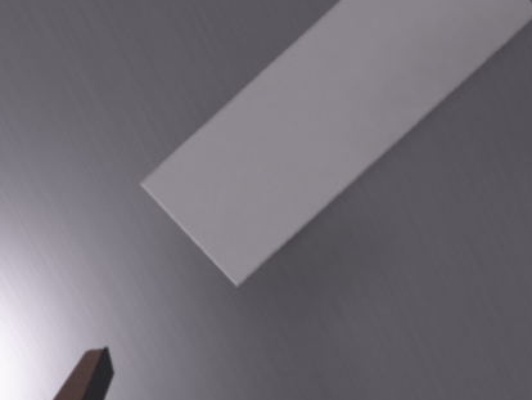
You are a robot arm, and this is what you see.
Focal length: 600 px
<question>Is the block at (341,95) beyond where the jaws end up after a 20 centimeters advance along their pointing direction? Reply YES or NO.</question>
<answer>NO</answer>
<question>Determine the vertical component, in the gripper camera image, of the block at (341,95)'s offset from the gripper's pointing line. (Unit: cm)</question>
<answer>Up by 1.0 centimeters</answer>
